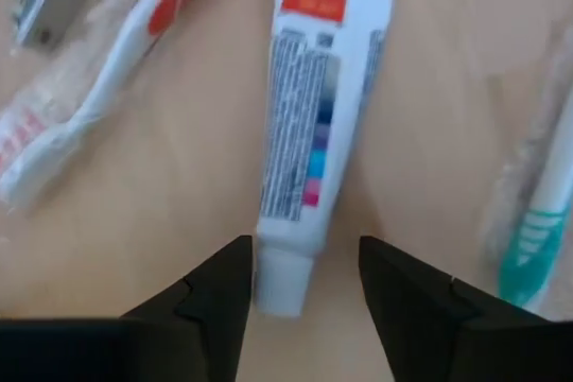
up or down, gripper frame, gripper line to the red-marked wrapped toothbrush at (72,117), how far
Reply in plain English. 4.1 cm up in the wrist view.
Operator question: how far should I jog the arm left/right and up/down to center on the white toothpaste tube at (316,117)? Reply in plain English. Move 0.0 cm right and 4.3 cm up to align with the white toothpaste tube at (316,117).
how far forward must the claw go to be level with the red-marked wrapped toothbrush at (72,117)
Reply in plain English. Roughly 1.4 cm ahead of the tips.
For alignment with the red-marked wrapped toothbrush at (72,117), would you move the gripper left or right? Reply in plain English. Left, judging by the image.
